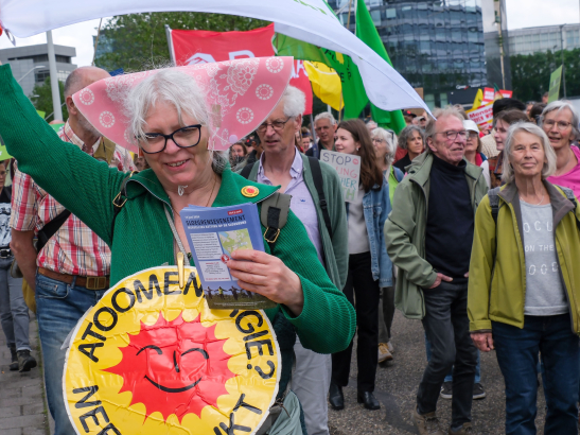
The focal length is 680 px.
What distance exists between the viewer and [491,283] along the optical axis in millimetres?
3764

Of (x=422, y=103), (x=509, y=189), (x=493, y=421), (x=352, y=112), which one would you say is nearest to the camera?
(x=422, y=103)

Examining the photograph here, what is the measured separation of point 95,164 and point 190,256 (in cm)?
41

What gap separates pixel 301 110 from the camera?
13.5 ft

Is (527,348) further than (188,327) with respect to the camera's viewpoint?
Yes

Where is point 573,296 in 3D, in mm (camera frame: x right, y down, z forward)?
(1506, 420, 3542)

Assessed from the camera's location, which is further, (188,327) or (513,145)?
(513,145)

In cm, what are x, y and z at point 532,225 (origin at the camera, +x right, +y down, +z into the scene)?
(134, 4, 368)

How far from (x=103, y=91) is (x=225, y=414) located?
3.46 feet

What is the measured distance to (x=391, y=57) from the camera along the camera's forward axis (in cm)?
6000

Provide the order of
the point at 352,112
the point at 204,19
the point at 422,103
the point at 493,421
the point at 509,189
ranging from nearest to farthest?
1. the point at 422,103
2. the point at 509,189
3. the point at 493,421
4. the point at 352,112
5. the point at 204,19

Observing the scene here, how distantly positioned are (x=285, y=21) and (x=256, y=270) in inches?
45.9

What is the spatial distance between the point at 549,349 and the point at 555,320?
172 mm

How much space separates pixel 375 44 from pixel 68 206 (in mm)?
3905

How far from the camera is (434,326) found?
4380mm

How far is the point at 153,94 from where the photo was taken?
6.12 ft

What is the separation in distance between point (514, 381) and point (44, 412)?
3437 mm

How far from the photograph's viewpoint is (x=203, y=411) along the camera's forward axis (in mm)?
1686

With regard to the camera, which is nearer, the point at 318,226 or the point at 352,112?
the point at 318,226

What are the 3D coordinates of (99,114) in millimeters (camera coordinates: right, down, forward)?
(-588, -319, 2113)

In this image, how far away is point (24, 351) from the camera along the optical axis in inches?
249

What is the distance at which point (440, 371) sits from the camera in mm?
4285

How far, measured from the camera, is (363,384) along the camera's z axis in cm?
504
